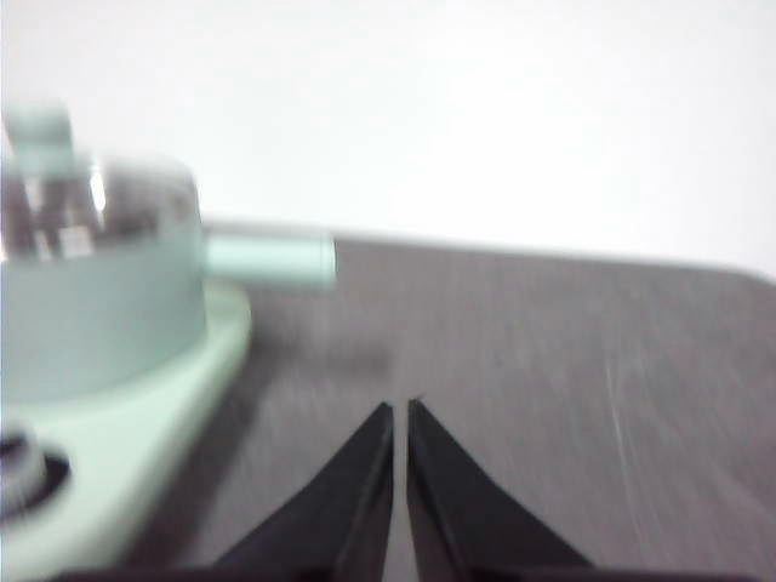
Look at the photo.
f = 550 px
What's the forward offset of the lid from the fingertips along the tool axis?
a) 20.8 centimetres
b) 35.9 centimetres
a
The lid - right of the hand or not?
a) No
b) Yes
a
